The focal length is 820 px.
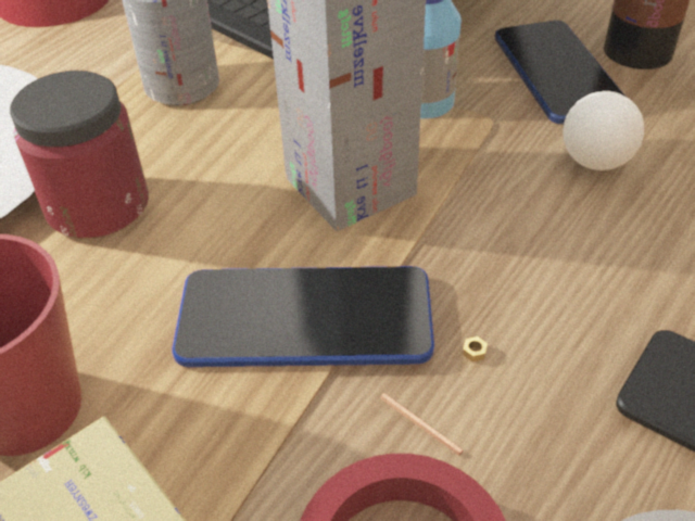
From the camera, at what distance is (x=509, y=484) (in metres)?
0.434

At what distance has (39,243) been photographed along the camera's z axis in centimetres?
56.7

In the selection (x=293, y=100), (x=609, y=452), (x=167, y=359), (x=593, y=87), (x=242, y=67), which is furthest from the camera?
(x=242, y=67)

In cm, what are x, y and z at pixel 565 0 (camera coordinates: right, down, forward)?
(21.1, -25.2, 79.0)

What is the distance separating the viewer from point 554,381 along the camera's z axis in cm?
47.9

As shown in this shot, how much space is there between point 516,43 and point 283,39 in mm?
290

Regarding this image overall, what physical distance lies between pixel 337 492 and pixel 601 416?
0.527ft

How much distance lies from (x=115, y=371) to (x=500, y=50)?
447 mm

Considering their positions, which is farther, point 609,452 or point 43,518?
point 609,452

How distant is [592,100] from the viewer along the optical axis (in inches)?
22.92

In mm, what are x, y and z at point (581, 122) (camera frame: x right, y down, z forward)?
(166, -98, 580)

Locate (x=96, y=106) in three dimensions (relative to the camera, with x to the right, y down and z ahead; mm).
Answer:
(-159, -97, 515)

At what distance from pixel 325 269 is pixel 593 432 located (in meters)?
0.192

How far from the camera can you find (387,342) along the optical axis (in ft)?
1.602

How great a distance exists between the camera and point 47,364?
41.1 cm

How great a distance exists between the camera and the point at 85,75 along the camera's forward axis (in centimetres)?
54.1

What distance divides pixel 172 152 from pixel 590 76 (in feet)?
1.149

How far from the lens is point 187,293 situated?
1.706ft

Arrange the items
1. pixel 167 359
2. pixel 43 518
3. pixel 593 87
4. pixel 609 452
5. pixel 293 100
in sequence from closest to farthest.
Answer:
pixel 43 518 < pixel 609 452 < pixel 167 359 < pixel 293 100 < pixel 593 87

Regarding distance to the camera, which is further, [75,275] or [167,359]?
[75,275]

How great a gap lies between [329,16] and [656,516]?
0.308 meters

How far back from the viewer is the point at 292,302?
1.682ft
